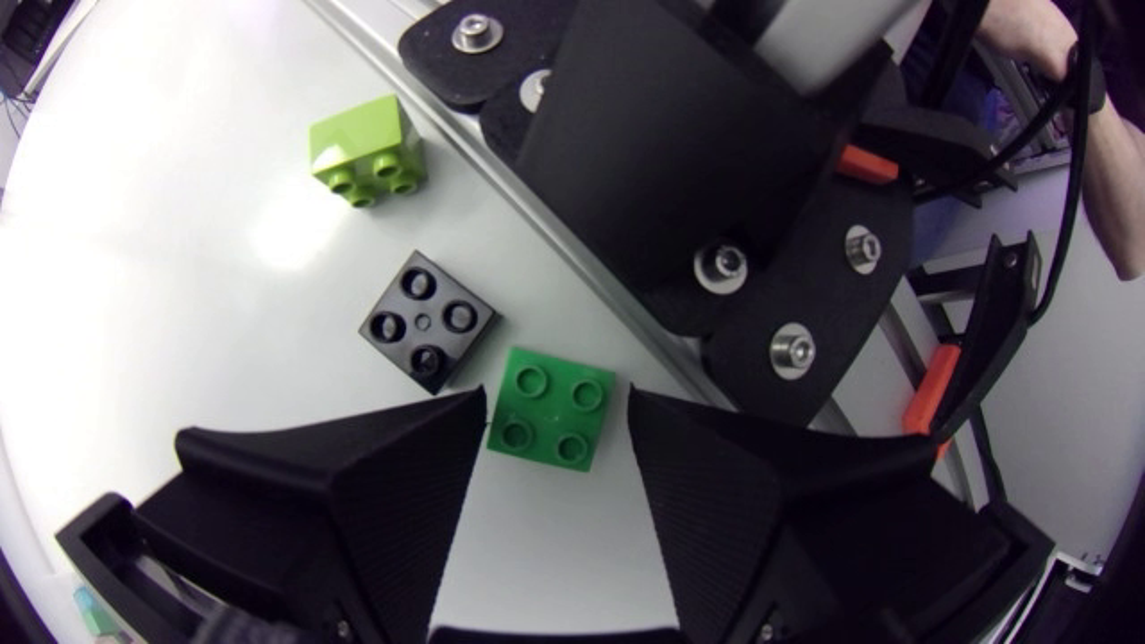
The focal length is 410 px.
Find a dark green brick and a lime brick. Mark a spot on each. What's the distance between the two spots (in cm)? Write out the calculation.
Dark green brick: at (550, 403), depth ~ 11.3 cm
Lime brick: at (365, 147), depth ~ 10.7 cm
Offset in the image plane ~ 9.3 cm
Depth offset = 11.3 - 10.7 = 0.6 cm
Straight-line distance = sqrt(offset in the image plane**2 + depth offset**2) = sqrt(9.3**2 + 0.6**2) = 9.3 cm
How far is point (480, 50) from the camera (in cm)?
9.5
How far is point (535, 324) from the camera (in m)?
0.135
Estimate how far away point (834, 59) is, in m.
0.036
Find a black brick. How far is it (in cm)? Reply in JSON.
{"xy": [426, 321], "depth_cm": 11.5}
